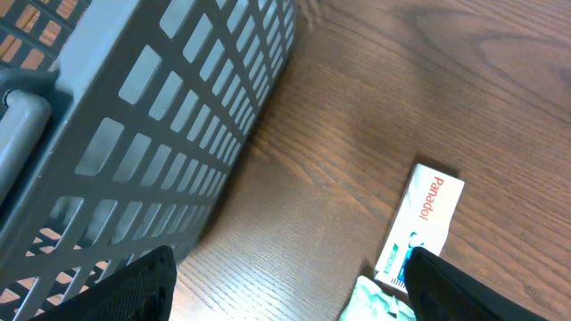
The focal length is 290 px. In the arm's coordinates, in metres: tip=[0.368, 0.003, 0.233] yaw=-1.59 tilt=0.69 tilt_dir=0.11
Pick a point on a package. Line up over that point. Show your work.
Package: pixel (419, 230)
Spot straight below the gripper: (307, 239)
Offset right in the image ≈ 0.115 m
Offset up in the image ≈ 0.011 m
Image right, in the arm's axes = (cos(yaw), sin(yaw)) = (cos(-1.59), sin(-1.59)) = (-0.019, -1.000)
Image up, in the arm's axes = (-sin(yaw), cos(yaw)) = (1.000, -0.019)
Move = offset right × image right + offset up × image up = 0.115 × (-0.019, -1.000) + 0.011 × (1.000, -0.019) = (0.009, -0.115) m
New position = tip + move = (0.368, 0.003) + (0.009, -0.115) = (0.377, -0.112) m
Length of the move = √(0.009² + (-0.115)²) = 0.115 m
Lined up already (within 0.02 m)? 0.115 ≥ 0.02, so no
